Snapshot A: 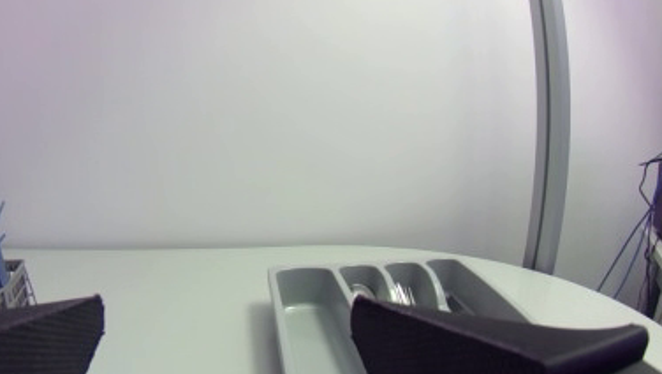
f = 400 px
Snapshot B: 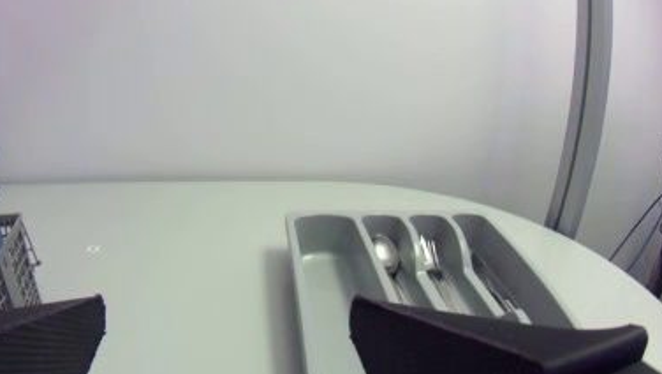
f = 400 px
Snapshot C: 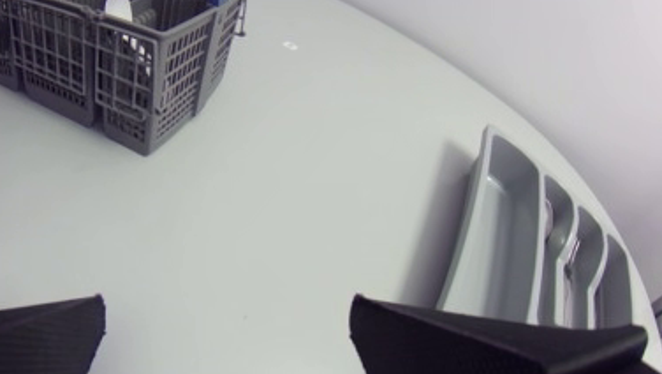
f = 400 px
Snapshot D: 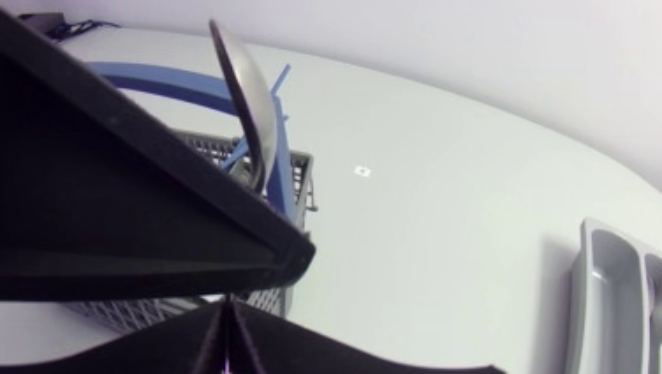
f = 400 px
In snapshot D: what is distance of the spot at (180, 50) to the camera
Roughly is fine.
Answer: 715 millimeters
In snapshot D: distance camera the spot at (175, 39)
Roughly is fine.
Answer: 753 millimeters
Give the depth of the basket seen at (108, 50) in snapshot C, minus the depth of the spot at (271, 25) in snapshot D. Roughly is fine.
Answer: -480 millimeters
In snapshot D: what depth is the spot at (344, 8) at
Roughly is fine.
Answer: 639 millimeters
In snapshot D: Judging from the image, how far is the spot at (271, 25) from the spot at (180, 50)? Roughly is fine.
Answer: 187 millimeters
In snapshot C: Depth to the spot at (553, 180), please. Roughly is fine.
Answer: 445 millimeters
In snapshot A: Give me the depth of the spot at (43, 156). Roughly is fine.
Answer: 670 millimeters
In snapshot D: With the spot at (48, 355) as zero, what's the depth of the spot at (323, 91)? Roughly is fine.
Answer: 347 millimeters
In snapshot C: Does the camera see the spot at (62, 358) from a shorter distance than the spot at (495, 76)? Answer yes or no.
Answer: Yes
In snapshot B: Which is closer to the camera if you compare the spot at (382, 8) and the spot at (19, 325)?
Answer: The spot at (19, 325)
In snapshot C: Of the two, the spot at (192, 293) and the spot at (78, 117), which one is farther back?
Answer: The spot at (78, 117)
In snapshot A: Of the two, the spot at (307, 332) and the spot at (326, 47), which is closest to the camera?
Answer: The spot at (307, 332)
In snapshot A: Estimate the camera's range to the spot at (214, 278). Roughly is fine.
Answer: 623 millimeters
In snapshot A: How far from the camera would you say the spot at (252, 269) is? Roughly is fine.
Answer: 670 millimeters
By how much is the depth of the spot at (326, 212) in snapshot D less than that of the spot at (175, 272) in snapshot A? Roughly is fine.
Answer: 208 millimeters
